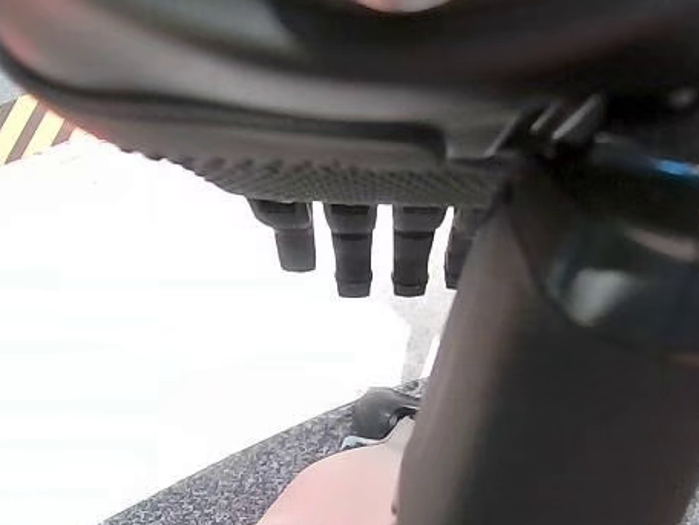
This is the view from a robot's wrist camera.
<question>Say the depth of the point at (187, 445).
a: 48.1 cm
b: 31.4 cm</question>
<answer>a</answer>
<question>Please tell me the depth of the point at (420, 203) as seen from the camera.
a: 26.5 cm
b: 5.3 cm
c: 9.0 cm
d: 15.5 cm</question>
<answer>c</answer>
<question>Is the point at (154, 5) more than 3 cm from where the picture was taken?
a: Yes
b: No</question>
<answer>a</answer>
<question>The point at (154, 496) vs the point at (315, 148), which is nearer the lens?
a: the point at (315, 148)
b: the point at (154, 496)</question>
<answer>a</answer>
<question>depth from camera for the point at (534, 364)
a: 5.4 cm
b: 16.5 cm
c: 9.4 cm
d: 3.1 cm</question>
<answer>a</answer>
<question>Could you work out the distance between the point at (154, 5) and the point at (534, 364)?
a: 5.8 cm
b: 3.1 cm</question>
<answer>a</answer>
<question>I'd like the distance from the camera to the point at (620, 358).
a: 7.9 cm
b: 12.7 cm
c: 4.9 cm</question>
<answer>c</answer>
